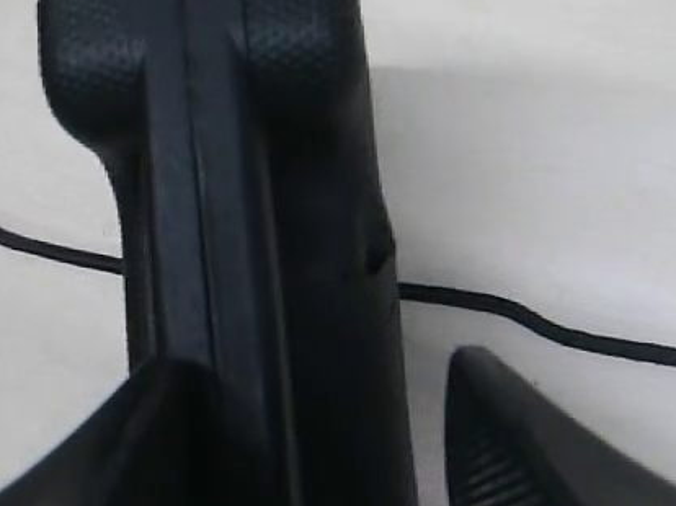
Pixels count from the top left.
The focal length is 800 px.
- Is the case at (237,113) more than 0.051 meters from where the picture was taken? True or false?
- true
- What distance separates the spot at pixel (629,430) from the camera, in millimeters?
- Estimated at 296 millimeters.
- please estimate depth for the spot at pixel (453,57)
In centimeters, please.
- Estimated at 31.3 centimeters.
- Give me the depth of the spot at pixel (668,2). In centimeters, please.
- Estimated at 29.5 centimeters.
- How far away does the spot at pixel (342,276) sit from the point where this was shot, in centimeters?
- Its depth is about 13.2 centimeters.
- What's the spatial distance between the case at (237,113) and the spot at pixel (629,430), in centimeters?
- Somewhere around 23.2 centimeters.
